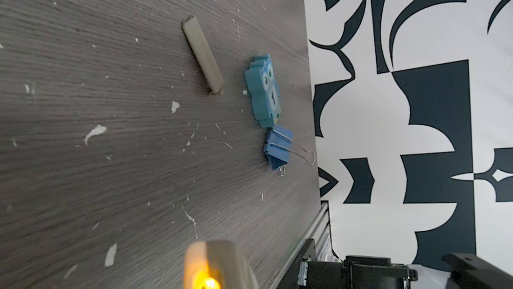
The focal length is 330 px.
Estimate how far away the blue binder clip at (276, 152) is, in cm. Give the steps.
Physical size ≈ 5.2 cm
Edge pixels: (274, 169), (280, 126)
Apparent size = √((280 - 274)² + (169 - 126)²) = 43 px
Distance from the camera = focal length × physical size / apparent size = 330 × 5.2 / 43 = 39.9 cm
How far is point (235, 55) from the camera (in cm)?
33.8
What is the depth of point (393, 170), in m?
0.703
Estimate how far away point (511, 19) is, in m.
0.596
